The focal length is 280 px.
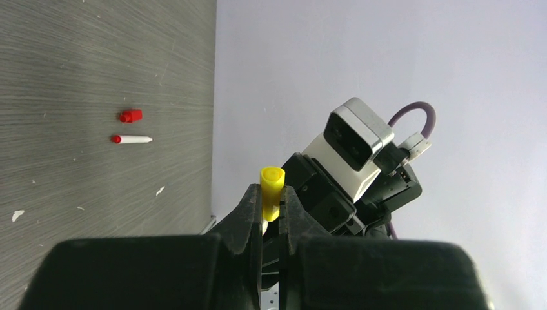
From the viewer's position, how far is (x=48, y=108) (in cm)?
23.4

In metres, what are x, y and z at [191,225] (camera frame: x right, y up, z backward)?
(-0.176, -0.148, -0.603)

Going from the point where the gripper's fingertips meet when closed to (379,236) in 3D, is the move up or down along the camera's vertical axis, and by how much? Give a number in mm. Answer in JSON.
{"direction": "down", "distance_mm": 66}

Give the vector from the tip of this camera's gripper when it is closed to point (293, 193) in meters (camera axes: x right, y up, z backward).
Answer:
(0.011, 0.002, 0.026)

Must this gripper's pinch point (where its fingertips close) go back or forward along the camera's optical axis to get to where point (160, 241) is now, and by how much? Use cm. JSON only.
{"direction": "back", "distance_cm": 11.6}

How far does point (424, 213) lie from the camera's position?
72.9cm

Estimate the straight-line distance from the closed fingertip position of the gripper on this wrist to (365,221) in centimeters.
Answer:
18.4

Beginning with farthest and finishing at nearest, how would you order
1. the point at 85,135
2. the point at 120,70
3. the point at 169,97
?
the point at 169,97, the point at 120,70, the point at 85,135

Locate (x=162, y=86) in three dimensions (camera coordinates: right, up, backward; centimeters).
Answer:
(-17.2, 10.9, -42.9)

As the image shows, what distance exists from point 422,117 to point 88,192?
70.9 cm

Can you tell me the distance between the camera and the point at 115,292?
0.030 meters

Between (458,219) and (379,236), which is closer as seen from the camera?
(379,236)

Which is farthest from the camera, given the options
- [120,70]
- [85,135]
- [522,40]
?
[522,40]

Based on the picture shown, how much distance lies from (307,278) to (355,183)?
0.632 feet

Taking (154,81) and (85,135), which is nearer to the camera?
(85,135)

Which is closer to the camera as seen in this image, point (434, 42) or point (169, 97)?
point (169, 97)

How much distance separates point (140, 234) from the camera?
397 millimetres

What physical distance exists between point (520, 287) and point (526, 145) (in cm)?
38.1

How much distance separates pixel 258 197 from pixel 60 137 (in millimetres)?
229

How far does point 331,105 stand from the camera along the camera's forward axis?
0.711 meters

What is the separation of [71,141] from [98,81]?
72 mm

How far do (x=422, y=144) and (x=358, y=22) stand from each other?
1.927ft

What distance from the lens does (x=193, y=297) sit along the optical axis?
0.030 m

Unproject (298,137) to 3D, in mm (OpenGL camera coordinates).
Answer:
(67, 49, -727)

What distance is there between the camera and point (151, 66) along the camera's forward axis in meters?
0.394

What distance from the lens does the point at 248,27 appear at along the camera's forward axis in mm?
698

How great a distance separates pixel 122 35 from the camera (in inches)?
12.78
